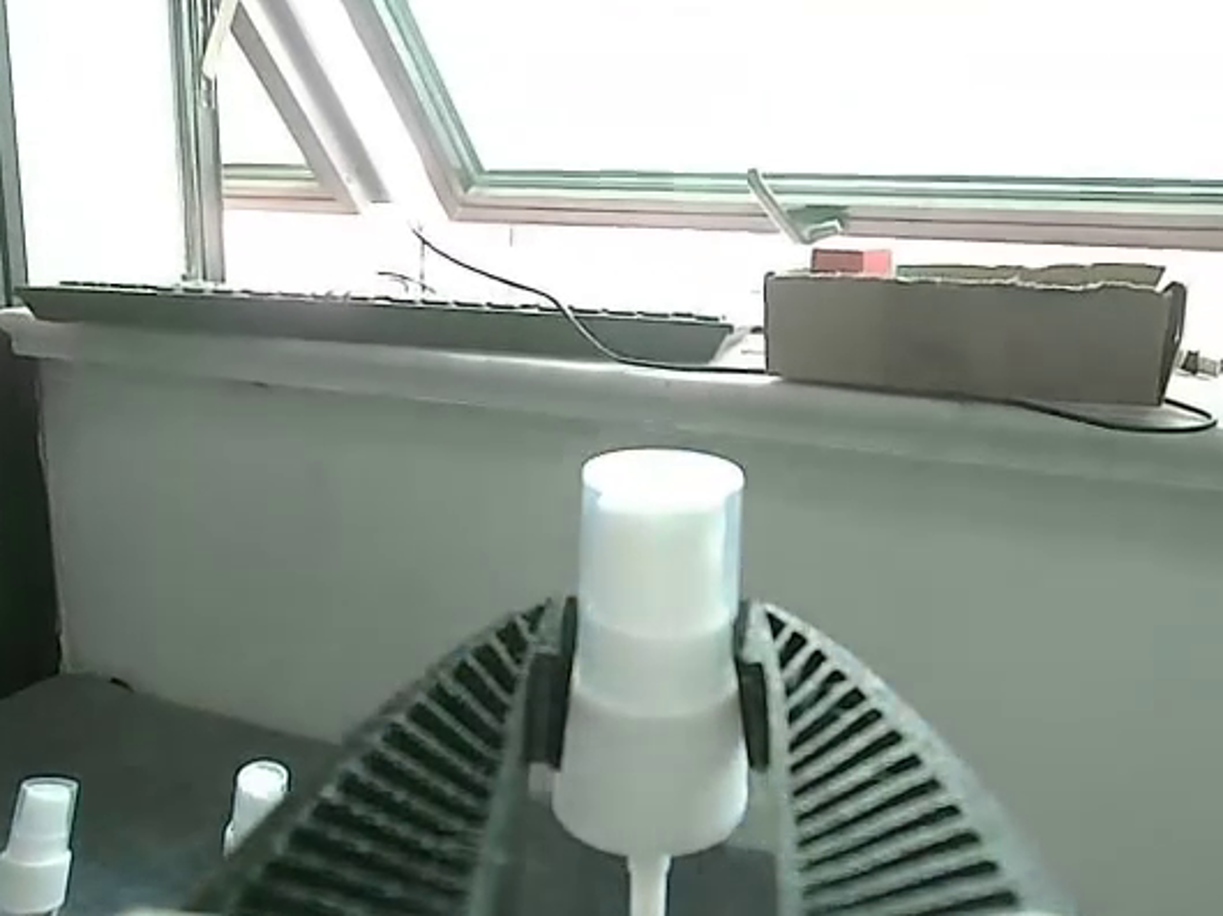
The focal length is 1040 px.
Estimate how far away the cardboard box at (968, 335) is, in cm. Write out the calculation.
Actual span ≈ 17.8 cm
Opposite edges: (767, 335), (1180, 335)
Span in pixels = 1180 − 767 = 413 px
Distance from the camera = focal length × actual span / span in pixels = 1040 × 17.8 / 413 = 44.8 cm
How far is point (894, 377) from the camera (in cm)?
47.0
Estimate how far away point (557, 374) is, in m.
0.533
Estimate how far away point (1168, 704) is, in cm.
48.4
